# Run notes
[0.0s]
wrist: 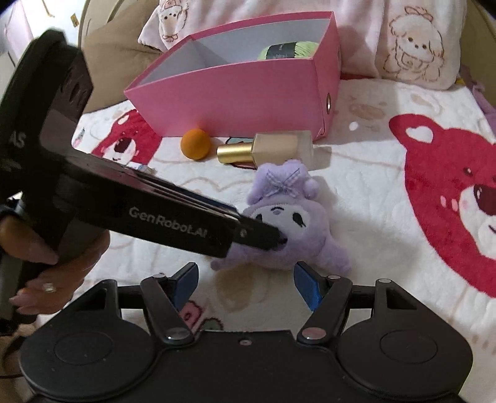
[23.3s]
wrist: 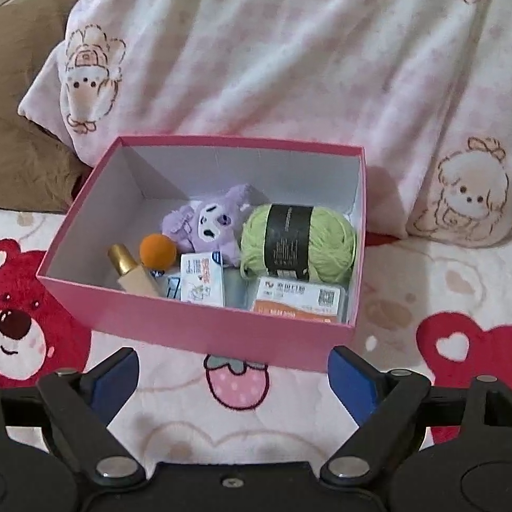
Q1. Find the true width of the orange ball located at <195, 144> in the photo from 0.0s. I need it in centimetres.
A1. 4.3 centimetres

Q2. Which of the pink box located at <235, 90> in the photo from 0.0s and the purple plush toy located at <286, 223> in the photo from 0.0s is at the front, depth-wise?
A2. The purple plush toy

